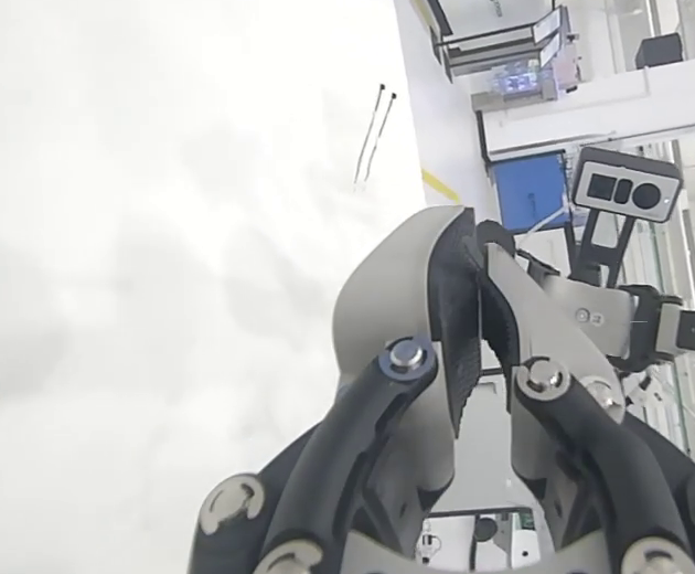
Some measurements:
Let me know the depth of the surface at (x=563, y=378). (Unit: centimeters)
It's roughly 8.1 cm from the lens.
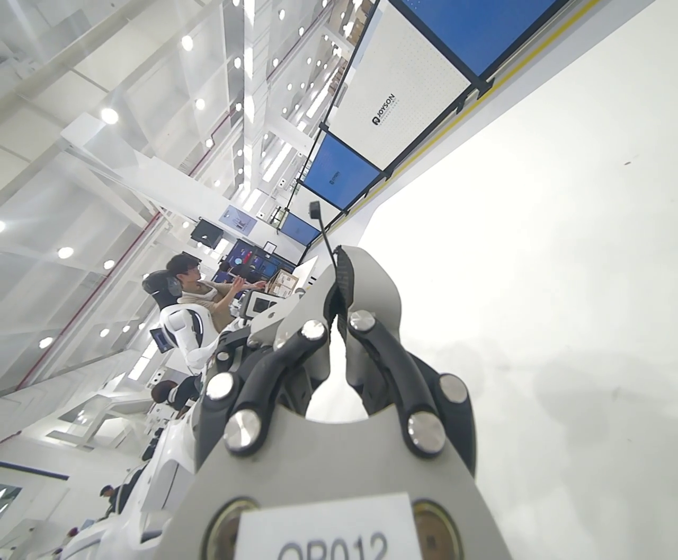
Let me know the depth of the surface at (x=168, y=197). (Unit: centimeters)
It's roughly 325.9 cm from the lens.
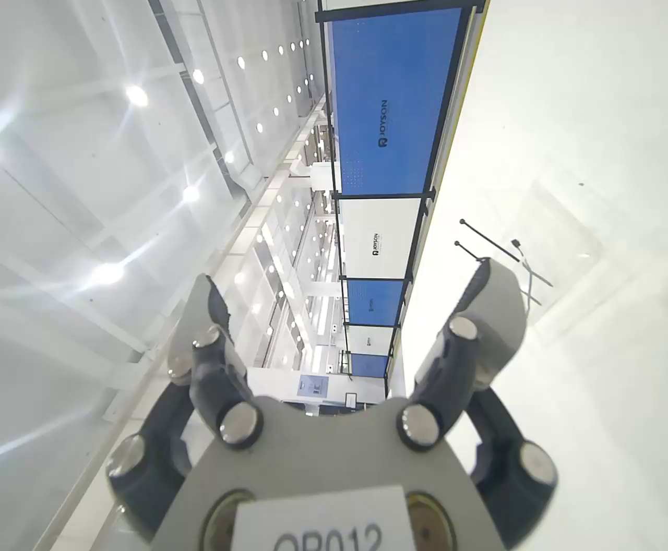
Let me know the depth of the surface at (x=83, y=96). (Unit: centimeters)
It's roughly 217.2 cm from the lens.
